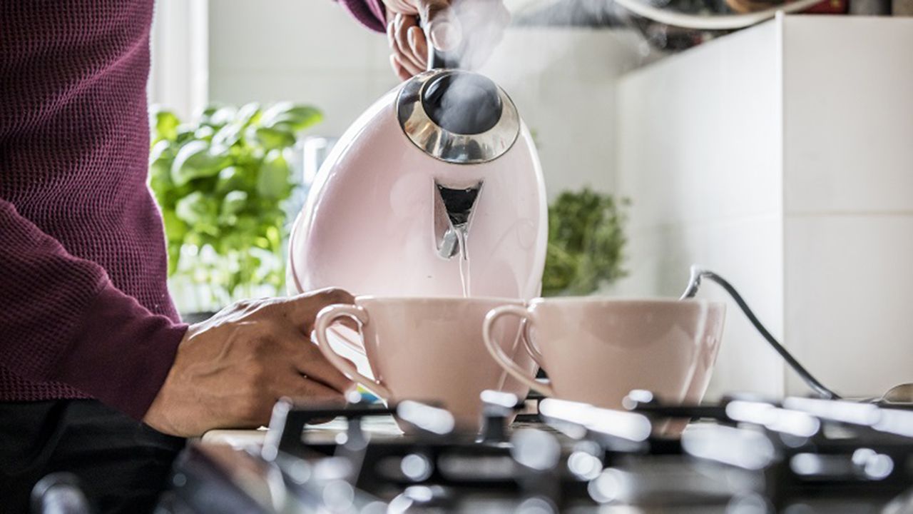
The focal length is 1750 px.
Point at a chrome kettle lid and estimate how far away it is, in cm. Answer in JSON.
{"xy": [457, 116], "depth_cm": 116.0}
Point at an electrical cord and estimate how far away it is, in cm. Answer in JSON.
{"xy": [758, 327], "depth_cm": 127.5}
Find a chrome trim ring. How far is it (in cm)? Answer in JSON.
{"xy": [449, 139], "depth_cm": 115.9}
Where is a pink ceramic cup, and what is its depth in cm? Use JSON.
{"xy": [615, 347], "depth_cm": 96.0}
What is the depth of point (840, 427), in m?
0.80
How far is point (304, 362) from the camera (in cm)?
110.5
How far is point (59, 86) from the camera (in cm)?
132.0
